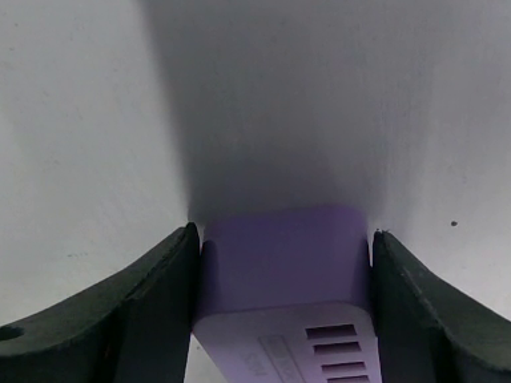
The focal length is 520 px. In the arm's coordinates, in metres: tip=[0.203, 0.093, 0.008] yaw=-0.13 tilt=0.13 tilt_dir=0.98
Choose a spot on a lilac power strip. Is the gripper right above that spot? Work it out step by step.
Lilac power strip: at (282, 325)
Where the gripper would land: (288, 240)
Error right in the image: about -0.002 m
Error up in the image: about -0.002 m
Image right, in the arm's axes = (cos(yaw), sin(yaw)) = (cos(-0.13), sin(-0.13)) = (0.992, -0.130)
Image up, in the arm's axes = (-sin(yaw), cos(yaw)) = (0.130, 0.992)
Move = error right * image right + error up * image up = -0.002 * (0.992, -0.130) + (-0.002) * (0.130, 0.992) = (-0.002, -0.002) m
Goal = tip + move = (0.203, 0.093) + (-0.002, -0.002) = (0.201, 0.091) m
Length of the move = sqrt((-0.002)^2 + (-0.002)^2) = 0.003 m
Lined up (within 0.02 m)? 0.003 < 0.02, so yes
